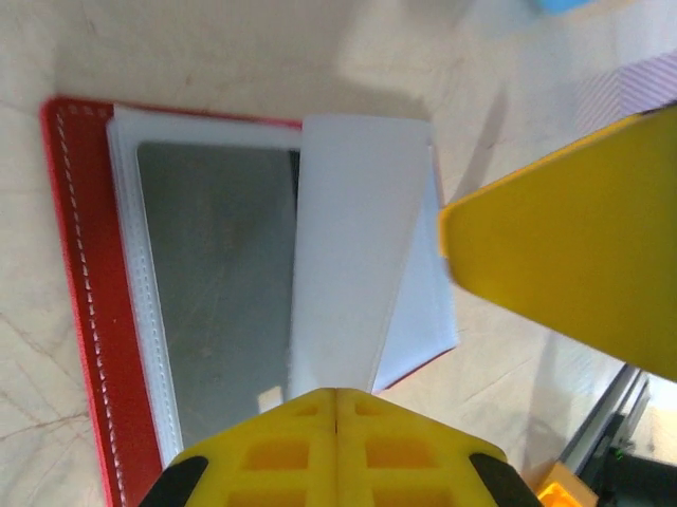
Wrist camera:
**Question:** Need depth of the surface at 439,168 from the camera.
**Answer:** about 21.2 centimetres

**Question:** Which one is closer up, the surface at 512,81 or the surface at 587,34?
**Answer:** the surface at 512,81

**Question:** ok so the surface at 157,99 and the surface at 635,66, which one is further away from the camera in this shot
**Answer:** the surface at 635,66

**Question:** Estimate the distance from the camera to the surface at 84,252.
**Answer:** about 9.3 centimetres

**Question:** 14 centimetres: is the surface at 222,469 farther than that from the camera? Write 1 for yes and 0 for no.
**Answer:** 0

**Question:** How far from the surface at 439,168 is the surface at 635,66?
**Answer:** about 62.0 centimetres

